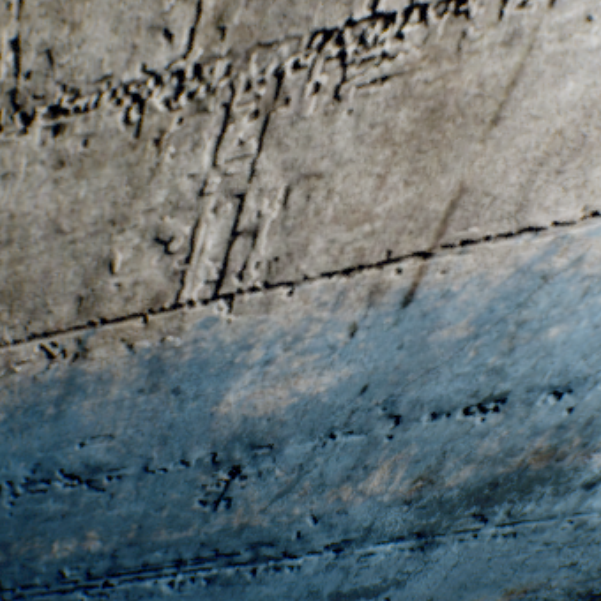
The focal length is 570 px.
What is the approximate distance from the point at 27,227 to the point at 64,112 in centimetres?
17

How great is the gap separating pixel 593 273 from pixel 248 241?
0.44 metres

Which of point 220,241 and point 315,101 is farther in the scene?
point 220,241

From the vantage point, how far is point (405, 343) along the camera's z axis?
0.78m

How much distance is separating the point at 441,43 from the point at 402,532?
792mm

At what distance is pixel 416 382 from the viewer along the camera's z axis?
2.67ft

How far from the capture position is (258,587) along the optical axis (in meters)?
1.11

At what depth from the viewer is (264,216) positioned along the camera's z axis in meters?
0.70

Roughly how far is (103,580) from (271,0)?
41.4 inches

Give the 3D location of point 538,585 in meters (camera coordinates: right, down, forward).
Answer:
(0.44, 0.52, 1.04)

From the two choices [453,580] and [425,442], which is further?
[453,580]

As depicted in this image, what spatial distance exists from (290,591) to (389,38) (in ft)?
3.22

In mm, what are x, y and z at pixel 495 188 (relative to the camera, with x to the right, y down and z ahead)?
(234, -135, 641)

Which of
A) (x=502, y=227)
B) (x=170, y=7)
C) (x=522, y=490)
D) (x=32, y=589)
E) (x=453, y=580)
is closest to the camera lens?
(x=170, y=7)

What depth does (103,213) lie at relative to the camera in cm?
72

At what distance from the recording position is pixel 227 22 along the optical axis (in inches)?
22.8

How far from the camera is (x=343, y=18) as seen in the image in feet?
1.85

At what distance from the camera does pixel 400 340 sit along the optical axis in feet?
2.54

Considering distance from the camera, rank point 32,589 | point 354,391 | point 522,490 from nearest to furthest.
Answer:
point 354,391 → point 522,490 → point 32,589

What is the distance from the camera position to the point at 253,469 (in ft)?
3.09

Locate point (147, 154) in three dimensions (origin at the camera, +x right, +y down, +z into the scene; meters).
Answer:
(-0.17, -0.17, 0.67)

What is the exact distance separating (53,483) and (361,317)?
1.98 feet

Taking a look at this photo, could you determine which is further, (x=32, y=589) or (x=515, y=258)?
(x=32, y=589)
